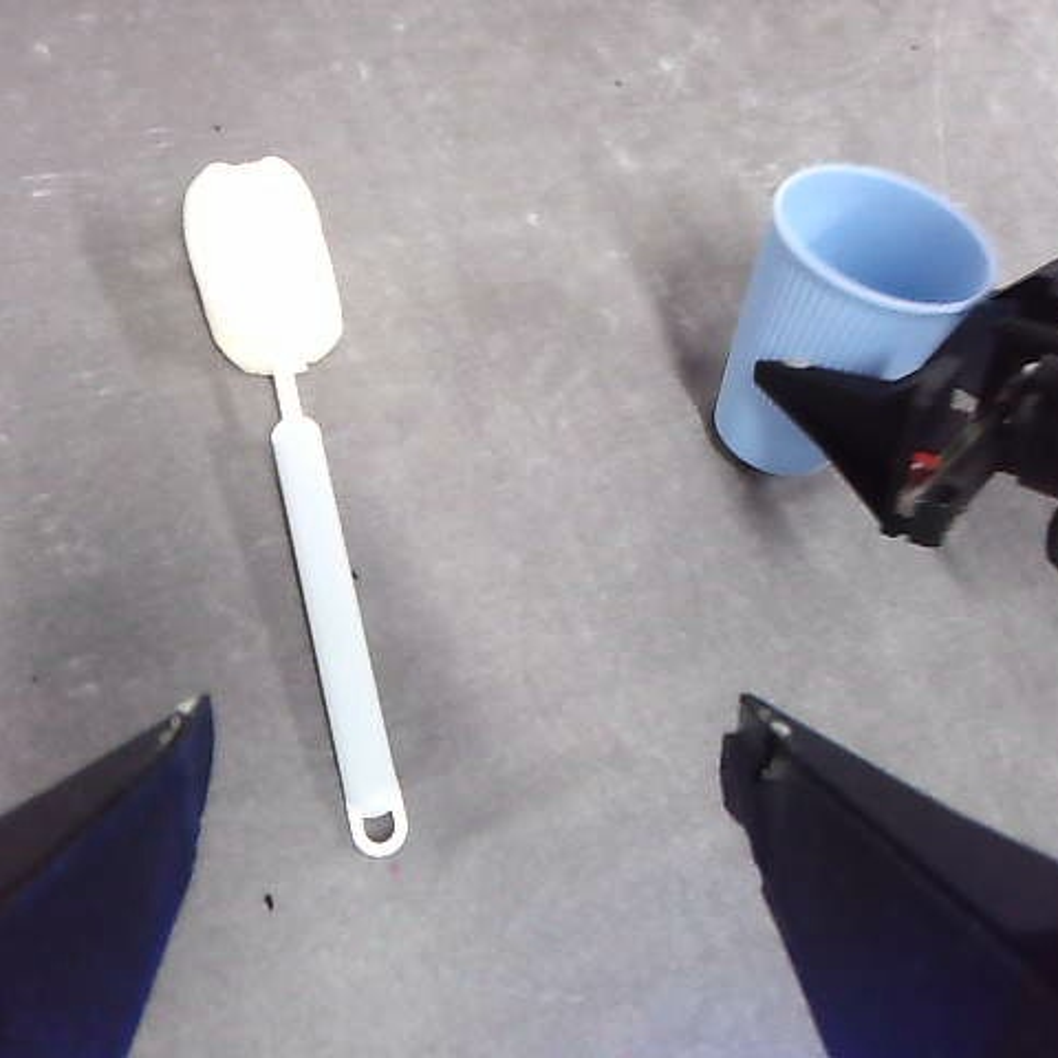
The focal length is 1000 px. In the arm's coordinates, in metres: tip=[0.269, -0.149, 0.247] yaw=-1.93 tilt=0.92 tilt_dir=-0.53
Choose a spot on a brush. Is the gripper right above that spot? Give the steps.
Brush: at (314, 508)
Going straight down, the gripper lands at: (322, 996)
Gap right in the picture: about -0.018 m
Gap up in the picture: about 0.164 m
Picture right, in the arm's axes = (cos(yaw), sin(yaw)) = (cos(-1.93), sin(-1.93)) = (-0.352, -0.936)
Picture up, in the arm's axes = (-sin(yaw), cos(yaw)) = (0.936, -0.352)
Move = gap right * picture right + gap up * picture up = -0.018 * (-0.352, -0.936) + 0.164 * (0.936, -0.352) = (0.160, -0.041) m
New position = tip + move = (0.269, -0.149) + (0.160, -0.041) = (0.429, -0.190) m
Length of the move = sqrt(0.160^2 + (-0.041)^2) = 0.165 m
Lined up (within 0.02 m)? 0.165 >= 0.02, so no
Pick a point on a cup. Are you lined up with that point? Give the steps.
Cup: at (843, 309)
Going straight down, the gripper lands at: (322, 996)
Gap right in the picture: about 0.161 m
Gap up in the picture: about 0.215 m
Picture right, in the arm's axes = (cos(yaw), sin(yaw)) = (cos(-1.93), sin(-1.93)) = (-0.352, -0.936)
Picture up, in the arm's axes = (-sin(yaw), cos(yaw)) = (0.936, -0.352)
Move = gap right * picture right + gap up * picture up = 0.161 * (-0.352, -0.936) + 0.215 * (0.936, -0.352) = (0.145, -0.226) m
New position = tip + move = (0.269, -0.149) + (0.145, -0.226) = (0.414, -0.375) m
Length of the move = sqrt(0.145^2 + (-0.226)^2) = 0.269 m
Lined up (within 0.02 m)? 0.269 >= 0.02, so no
